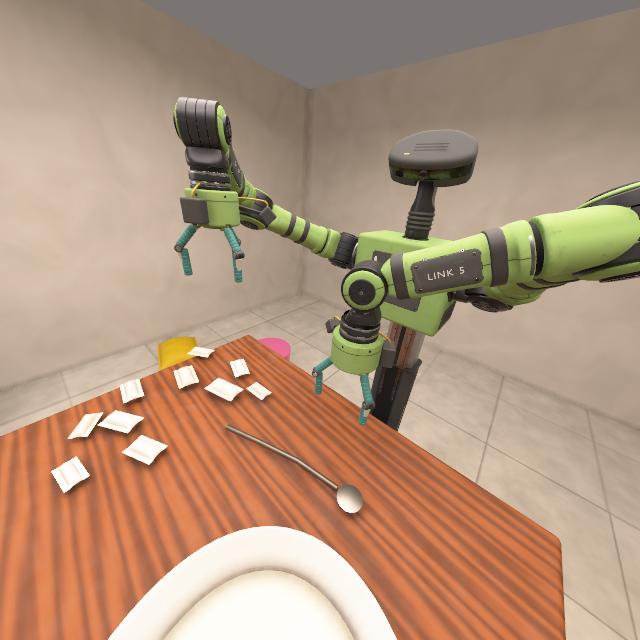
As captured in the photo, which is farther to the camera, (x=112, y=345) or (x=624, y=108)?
(x=112, y=345)

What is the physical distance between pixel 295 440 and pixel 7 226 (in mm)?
2265

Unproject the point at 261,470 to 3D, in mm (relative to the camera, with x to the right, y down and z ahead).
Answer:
(-167, 428, 680)

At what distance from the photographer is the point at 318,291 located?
11.929 feet

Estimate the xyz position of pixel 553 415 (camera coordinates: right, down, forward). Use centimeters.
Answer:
(189.4, 77.5, 193.7)

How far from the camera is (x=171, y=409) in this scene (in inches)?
33.05

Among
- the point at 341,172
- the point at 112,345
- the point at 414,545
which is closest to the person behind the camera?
the point at 414,545

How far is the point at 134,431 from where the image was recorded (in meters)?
0.756

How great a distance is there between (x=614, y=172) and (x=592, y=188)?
11.3 centimetres

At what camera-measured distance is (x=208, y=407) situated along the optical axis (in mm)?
859

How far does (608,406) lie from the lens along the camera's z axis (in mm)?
1927

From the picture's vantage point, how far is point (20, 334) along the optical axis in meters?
1.719

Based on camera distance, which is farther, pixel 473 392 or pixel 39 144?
pixel 473 392

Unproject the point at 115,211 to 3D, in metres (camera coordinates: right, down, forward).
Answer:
(-1.600, -0.849, 1.868)

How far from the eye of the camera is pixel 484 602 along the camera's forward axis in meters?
0.484

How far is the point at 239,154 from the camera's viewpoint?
95.05 inches

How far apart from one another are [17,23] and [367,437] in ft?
9.038

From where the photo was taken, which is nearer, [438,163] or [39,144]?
[438,163]

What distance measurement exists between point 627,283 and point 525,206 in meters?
0.857

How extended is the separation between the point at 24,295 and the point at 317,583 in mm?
2486

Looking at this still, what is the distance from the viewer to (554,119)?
65.11 inches

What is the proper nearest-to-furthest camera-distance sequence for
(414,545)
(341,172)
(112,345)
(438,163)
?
(438,163) < (414,545) < (112,345) < (341,172)

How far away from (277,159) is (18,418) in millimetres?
3138
